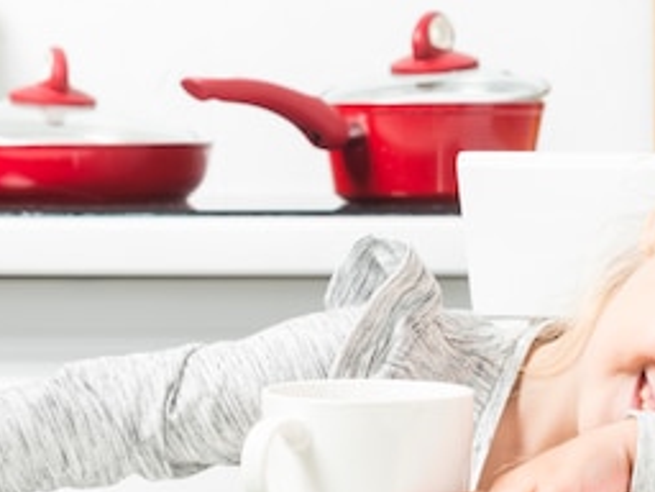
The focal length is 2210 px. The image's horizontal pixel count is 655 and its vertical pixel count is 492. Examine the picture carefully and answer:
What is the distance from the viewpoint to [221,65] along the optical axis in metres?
2.26

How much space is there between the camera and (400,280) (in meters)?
1.02

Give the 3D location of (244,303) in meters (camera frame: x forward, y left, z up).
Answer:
(1.78, 0.07, -0.05)

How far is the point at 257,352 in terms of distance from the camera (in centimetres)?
103

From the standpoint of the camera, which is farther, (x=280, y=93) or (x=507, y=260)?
(x=280, y=93)

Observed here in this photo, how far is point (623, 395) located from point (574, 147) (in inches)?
49.7

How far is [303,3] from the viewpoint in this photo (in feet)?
7.40

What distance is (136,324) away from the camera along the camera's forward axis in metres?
1.79

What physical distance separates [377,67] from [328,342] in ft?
4.06

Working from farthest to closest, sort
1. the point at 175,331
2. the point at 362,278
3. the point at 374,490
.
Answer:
the point at 175,331
the point at 362,278
the point at 374,490

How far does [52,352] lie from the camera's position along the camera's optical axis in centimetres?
179

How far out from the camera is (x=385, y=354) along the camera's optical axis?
103 centimetres

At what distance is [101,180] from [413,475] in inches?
43.1

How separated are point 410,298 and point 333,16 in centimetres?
125

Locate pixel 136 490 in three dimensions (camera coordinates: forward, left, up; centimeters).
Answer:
(179, 15, -19)

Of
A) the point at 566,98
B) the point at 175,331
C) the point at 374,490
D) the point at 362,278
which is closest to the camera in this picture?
the point at 374,490

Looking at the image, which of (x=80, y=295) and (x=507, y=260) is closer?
(x=507, y=260)

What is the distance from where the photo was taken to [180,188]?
1.91 meters

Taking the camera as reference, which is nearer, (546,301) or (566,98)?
(546,301)

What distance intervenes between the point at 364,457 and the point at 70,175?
3.60 feet

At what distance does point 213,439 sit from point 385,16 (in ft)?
4.21

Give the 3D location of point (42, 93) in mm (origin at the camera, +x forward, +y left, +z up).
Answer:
(1905, 242, 130)

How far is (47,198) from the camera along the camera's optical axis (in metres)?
1.87
